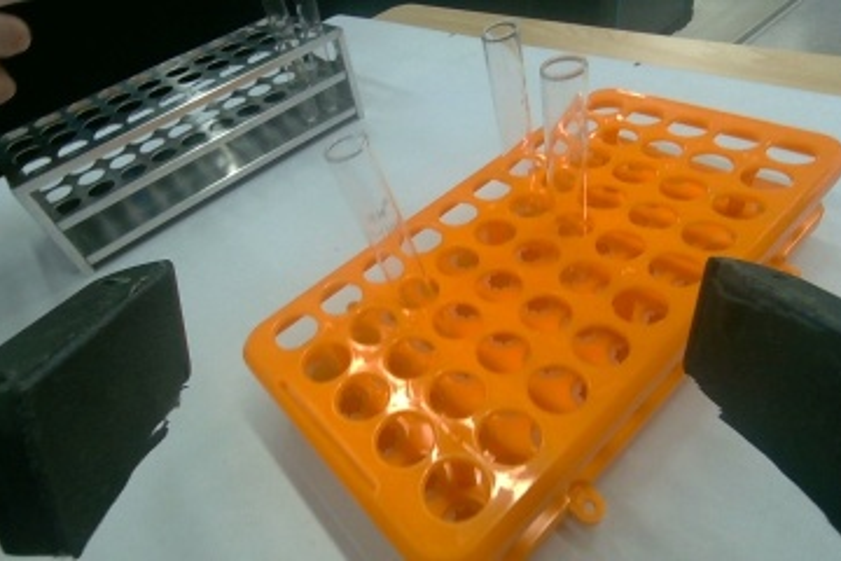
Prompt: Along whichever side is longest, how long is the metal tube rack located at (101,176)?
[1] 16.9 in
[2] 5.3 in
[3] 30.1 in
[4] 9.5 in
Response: [4]

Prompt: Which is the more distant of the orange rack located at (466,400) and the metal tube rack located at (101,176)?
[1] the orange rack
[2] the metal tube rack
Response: [2]

